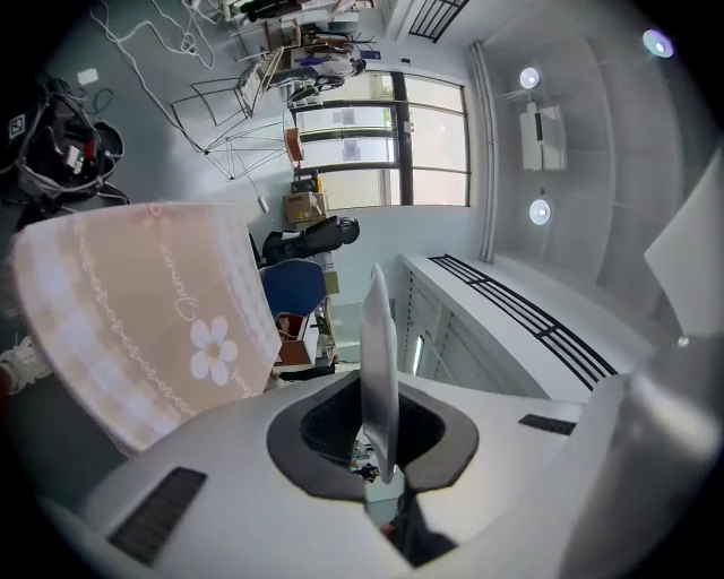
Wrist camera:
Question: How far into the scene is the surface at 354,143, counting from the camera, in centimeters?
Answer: 304.5

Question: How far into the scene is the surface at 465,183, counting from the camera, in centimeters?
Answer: 362.5

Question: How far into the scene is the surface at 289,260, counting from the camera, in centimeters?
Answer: 108.4

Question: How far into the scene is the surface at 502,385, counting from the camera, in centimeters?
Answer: 147.1

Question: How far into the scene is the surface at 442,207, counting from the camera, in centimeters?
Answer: 364.1

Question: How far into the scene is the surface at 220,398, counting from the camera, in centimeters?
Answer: 29.6

